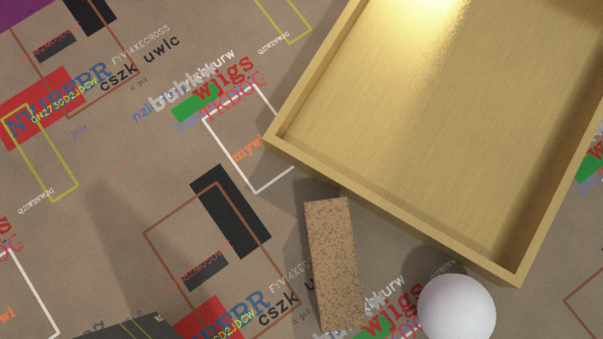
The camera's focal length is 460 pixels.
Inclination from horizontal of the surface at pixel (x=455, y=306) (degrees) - 21 degrees
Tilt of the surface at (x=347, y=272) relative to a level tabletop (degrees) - 0 degrees
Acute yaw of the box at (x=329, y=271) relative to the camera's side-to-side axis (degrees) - 82 degrees
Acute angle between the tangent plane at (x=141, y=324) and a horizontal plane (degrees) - 90 degrees
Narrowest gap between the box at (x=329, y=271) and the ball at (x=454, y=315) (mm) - 30 millimeters
